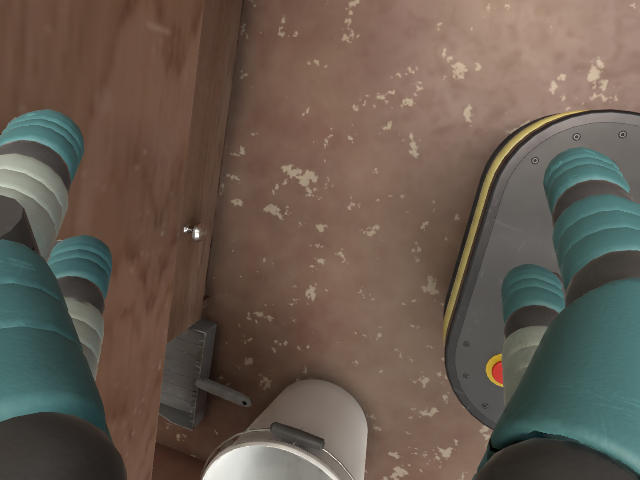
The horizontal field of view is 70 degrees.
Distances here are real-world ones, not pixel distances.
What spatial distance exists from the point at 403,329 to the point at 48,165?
2.768 feet

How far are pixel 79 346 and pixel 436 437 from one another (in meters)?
0.975

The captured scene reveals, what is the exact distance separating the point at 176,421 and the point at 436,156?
0.796 meters

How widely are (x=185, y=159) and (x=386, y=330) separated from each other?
72.2 cm

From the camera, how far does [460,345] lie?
0.612m

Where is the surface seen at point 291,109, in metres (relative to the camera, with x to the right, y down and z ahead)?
(-0.053, -0.241, 0.850)

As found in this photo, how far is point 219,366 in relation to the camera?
1.020 meters

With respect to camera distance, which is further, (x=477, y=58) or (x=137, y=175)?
(x=477, y=58)

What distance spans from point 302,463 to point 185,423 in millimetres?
276

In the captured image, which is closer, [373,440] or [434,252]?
[434,252]

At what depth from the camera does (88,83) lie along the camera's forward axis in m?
0.164

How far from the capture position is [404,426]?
933 millimetres

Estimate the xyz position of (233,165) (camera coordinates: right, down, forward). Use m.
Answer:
(-0.170, -0.146, 0.905)

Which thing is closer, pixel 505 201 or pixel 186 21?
pixel 186 21

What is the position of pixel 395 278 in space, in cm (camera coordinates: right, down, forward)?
(14.2, 7.3, 87.0)

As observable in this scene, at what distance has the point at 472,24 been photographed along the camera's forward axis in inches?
29.22

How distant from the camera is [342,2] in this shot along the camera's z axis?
0.786m

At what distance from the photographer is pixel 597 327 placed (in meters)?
0.060

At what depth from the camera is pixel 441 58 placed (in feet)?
2.510

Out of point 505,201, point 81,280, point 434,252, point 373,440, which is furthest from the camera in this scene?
point 373,440

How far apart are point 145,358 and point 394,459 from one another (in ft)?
2.769

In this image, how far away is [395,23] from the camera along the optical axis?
772 mm

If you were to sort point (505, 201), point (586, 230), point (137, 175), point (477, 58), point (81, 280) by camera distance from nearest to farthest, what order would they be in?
point (586, 230) < point (81, 280) < point (137, 175) < point (505, 201) < point (477, 58)
